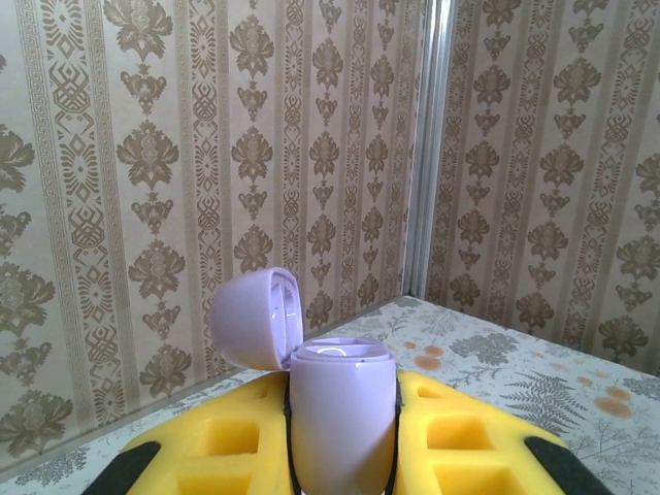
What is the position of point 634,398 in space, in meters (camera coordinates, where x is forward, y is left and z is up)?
(0.533, -0.403, -0.201)

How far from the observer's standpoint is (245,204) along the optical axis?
21.92 inches

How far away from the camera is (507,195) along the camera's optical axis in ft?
2.481

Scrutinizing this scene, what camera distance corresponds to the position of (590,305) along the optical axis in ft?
2.269

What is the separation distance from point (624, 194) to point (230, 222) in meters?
0.611

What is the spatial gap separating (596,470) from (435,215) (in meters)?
0.550

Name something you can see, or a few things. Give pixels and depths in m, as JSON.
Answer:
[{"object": "charging case", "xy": [340, 413], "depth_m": 0.069}]

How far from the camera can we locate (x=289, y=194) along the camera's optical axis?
0.611 m

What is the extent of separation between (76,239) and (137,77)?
0.594 feet

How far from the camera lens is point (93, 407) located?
0.457 metres

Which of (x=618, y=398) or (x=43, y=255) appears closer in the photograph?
(x=43, y=255)

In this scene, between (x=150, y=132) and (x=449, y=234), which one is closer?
(x=150, y=132)

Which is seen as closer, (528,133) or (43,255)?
(43,255)

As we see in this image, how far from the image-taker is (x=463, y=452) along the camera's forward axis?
2.36 inches

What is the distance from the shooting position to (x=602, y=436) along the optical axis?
18.09 inches

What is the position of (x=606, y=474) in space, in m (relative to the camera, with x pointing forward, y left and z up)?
(0.405, -0.278, -0.231)

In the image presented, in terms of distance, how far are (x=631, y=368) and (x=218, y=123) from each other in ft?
2.471

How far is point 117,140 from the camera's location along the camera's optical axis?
41.9 centimetres
